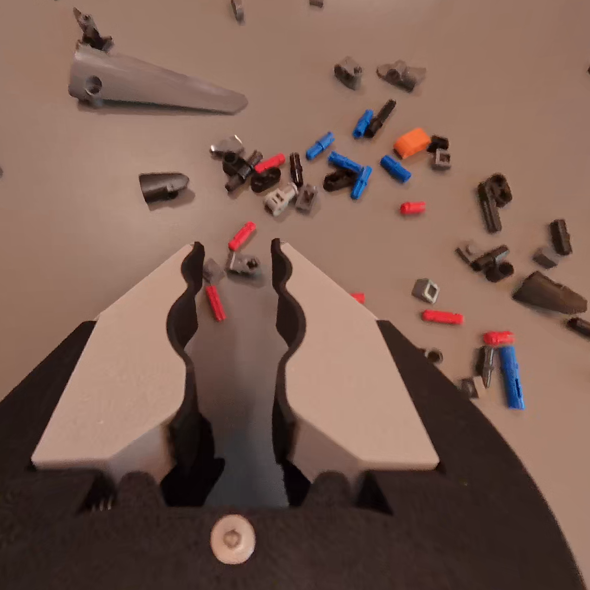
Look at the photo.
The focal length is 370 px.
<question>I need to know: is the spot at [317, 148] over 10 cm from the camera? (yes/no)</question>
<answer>Yes</answer>
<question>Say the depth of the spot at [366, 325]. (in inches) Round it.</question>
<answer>About 4 in</answer>
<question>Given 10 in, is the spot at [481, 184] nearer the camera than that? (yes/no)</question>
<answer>Yes</answer>
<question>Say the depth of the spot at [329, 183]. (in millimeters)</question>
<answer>About 176 mm</answer>
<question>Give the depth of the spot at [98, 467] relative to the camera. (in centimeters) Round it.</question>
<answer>About 6 cm</answer>
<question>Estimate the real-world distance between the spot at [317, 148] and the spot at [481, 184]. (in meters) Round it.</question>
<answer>About 0.08 m</answer>
